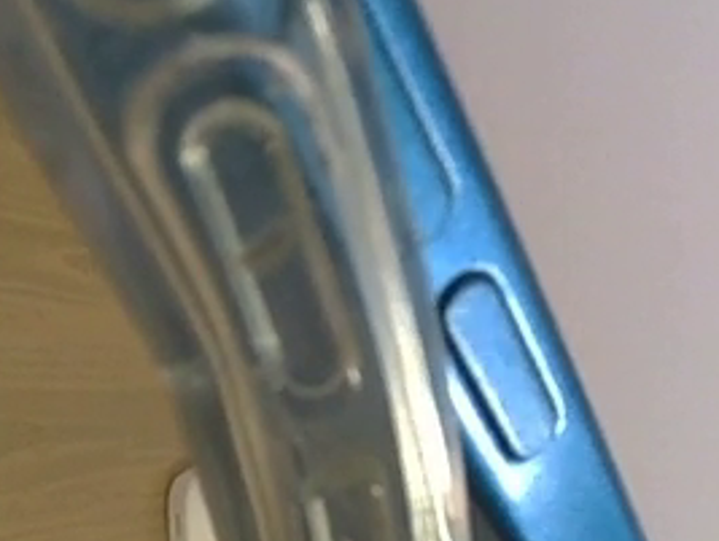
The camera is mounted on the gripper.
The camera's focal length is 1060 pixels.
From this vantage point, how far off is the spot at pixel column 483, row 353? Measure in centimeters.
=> 6.1 cm
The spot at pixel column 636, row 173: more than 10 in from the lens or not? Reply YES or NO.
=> YES
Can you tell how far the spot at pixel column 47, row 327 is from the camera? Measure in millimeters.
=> 430 mm
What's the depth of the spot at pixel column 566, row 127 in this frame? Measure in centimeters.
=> 74.4 cm
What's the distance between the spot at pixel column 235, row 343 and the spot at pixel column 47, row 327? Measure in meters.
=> 0.391 m
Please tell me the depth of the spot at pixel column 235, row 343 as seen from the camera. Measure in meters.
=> 0.058 m
